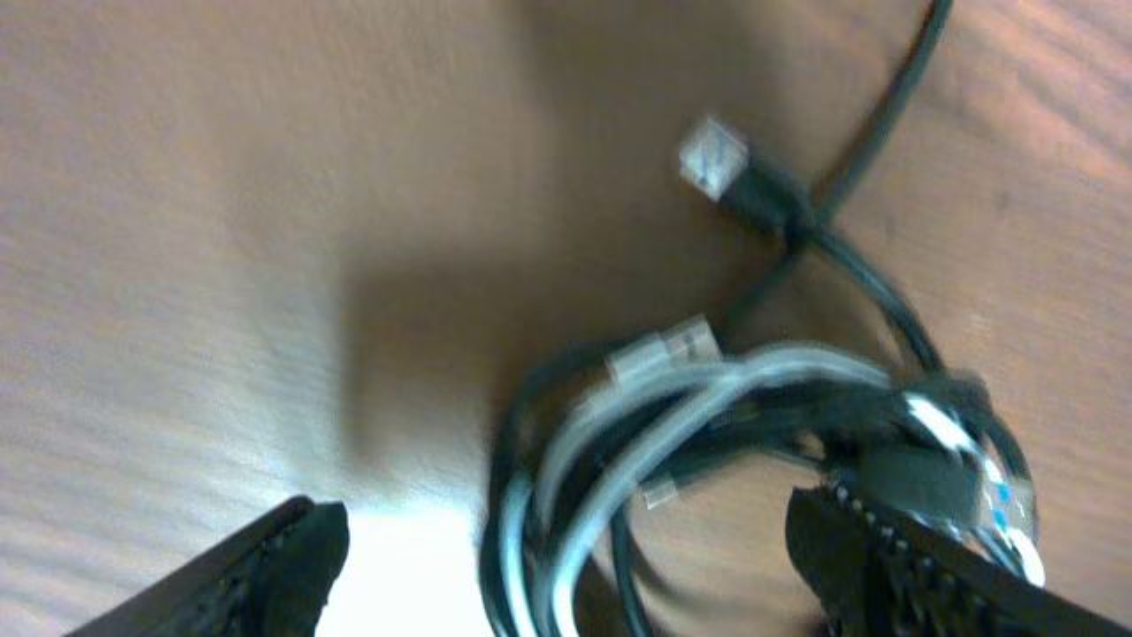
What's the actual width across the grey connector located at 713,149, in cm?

1.6 centimetres

